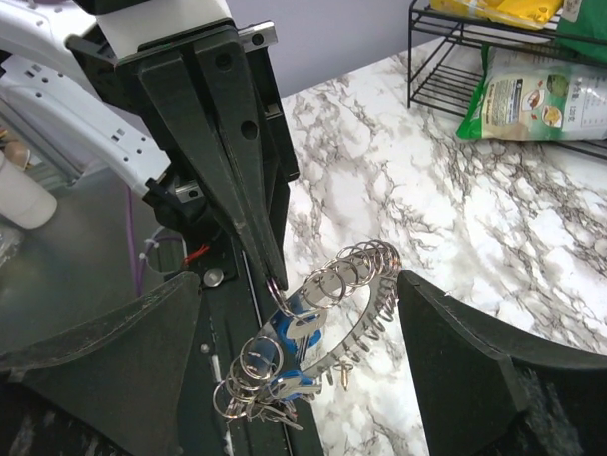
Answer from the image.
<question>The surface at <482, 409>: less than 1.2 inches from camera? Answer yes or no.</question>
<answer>no</answer>
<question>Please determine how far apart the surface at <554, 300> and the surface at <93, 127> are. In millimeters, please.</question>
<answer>573</answer>
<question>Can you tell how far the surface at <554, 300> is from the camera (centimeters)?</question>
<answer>44.4</answer>
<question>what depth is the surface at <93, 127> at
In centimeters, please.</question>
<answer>45.8</answer>
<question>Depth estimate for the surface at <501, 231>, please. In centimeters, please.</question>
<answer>50.7</answer>
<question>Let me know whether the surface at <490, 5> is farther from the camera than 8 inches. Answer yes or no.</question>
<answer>yes</answer>
